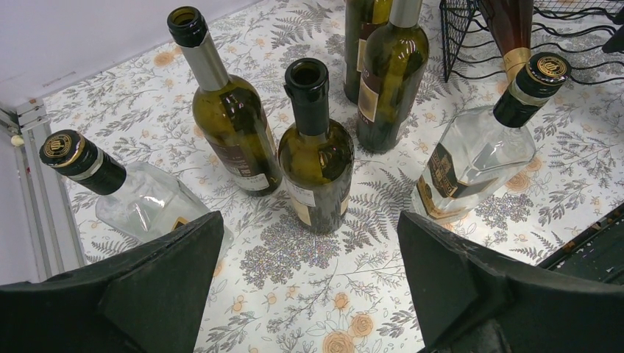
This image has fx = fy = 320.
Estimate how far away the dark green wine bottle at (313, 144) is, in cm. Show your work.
Physical size ≈ 6.9 cm
Edges: (280, 142), (353, 148)
Size in pixels = √((353 - 280)² + (148 - 142)²) = 73 px
Depth = focal length · physical size / size in pixels = 320 · 6.9 / 73 = 30.2 cm
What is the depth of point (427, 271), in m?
0.114
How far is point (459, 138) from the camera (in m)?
0.298
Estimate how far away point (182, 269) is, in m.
0.105
